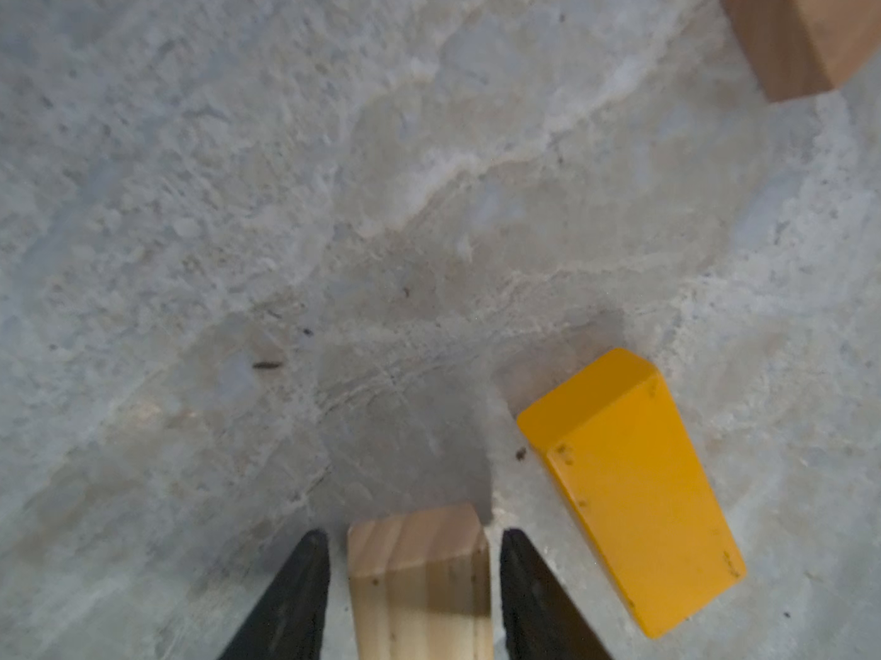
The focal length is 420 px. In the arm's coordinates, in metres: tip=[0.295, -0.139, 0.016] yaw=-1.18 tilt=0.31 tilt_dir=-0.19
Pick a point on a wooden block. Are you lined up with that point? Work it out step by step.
Wooden block: pixel (419, 557)
Where the gripper would land: (417, 545)
Gap right in the image ≈ -0.001 m
Gap up in the image ≈ 0.007 m, after correcting for the viewing angle (in raw pixels, the point is below the landing spot)
Image right, in the arm's axes = (cos(yaw), sin(yaw)) = (cos(-1.18), sin(-1.18)) = (0.381, -0.925)
Image up, in the arm's axes = (-sin(yaw), cos(yaw)) = (0.925, 0.381)
Move = gap right × image right + gap up × image up = -0.001 × (0.381, -0.925) + 0.007 × (0.925, 0.381) = (0.006, 0.004) m
Goal = tip + move = (0.295, -0.139) + (0.006, 0.004) = (0.301, -0.135) m
Length of the move = √(0.006² + 0.004²) = 0.007 m
Lined up (within 0.02 m)? 0.007 < 0.02, so yes
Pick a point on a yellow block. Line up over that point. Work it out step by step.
Yellow block: pixel (603, 429)
Where the gripper would land: (417, 545)
Gap right in the image ≈ 0.036 m
Gap up in the image ≈ 0.030 m
Image right, in the arm's axes = (cos(yaw), sin(yaw)) = (cos(-1.18), sin(-1.18)) = (0.381, -0.925)
Image up, in the arm's axes = (-sin(yaw), cos(yaw)) = (0.925, 0.381)
Move = gap right × image right + gap up × image up = 0.036 × (0.381, -0.925) + 0.030 × (0.925, 0.381) = (0.041, -0.022) m
Goal = tip + move = (0.295, -0.139) + (0.041, -0.022) = (0.336, -0.161) m
Length of the move = √(0.041² + (-0.022)²) = 0.047 m
Lined up to begin with (within 0.02 m)? 0.047 ≥ 0.02, so no
